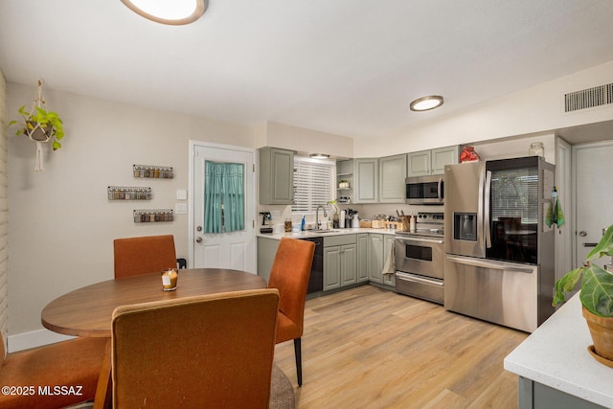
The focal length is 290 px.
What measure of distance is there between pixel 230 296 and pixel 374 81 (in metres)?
2.52

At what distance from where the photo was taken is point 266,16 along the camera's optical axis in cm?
181

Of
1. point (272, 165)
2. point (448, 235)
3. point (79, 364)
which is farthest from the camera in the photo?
point (272, 165)

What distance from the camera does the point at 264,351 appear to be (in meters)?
1.03

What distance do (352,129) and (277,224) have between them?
1.87 m

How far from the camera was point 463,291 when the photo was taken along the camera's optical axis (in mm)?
3262

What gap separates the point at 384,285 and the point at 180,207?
9.95 ft

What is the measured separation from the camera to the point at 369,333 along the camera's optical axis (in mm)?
2830

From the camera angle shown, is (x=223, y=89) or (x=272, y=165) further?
(x=272, y=165)

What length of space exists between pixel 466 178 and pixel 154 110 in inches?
143

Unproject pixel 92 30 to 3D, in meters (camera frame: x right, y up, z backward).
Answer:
(-1.40, 1.14, -1.88)

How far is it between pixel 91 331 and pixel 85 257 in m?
2.14

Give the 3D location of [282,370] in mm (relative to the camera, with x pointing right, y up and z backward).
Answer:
(-190, -1288, -2227)

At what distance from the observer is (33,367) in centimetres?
137

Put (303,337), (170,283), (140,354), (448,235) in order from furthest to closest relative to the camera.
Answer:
(448,235), (303,337), (170,283), (140,354)

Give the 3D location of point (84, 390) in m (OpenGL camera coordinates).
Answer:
(-1.04, -0.87, -1.34)

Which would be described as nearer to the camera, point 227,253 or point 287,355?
point 287,355

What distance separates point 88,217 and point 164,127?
49.4 inches

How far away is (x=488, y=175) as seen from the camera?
303 centimetres

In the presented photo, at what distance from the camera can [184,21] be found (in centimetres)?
173

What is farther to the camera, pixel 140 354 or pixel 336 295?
pixel 336 295

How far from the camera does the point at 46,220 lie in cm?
271

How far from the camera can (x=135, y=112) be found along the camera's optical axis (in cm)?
318
